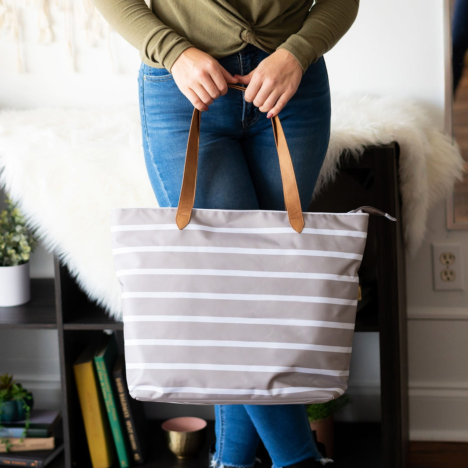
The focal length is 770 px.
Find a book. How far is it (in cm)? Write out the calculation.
Position in the image: (131, 413)
Opposite edges: (117, 357), (143, 461)
Size in pixels = √((143 − 117)² + (461 − 357)²) = 107 px
Actual size ≈ 25.3 cm
Depth = focal length × actual size / size in pixels = 770 × 25.3 / 107 = 182.1 cm
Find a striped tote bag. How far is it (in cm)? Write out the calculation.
Position in the image: (237, 296)
Opposite edges: (122, 296), (356, 296)
Size in pixels = 356 − 122 = 234 px
Actual size ≈ 35.8 cm
Depth = focal length × actual size / size in pixels = 770 × 35.8 / 234 = 117.8 cm
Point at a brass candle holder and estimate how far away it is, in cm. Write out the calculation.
Position in the image: (185, 435)
Opposite edges: (180, 459), (189, 416)
Size in pixels = √((189 − 180)² + (459 − 416)²) = 44 px
Actual size ≈ 10.5 cm
Depth = focal length × actual size / size in pixels = 770 × 10.5 / 44 = 183.8 cm
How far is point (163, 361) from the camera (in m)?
1.181
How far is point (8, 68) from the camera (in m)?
2.175
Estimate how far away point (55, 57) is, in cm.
216.6
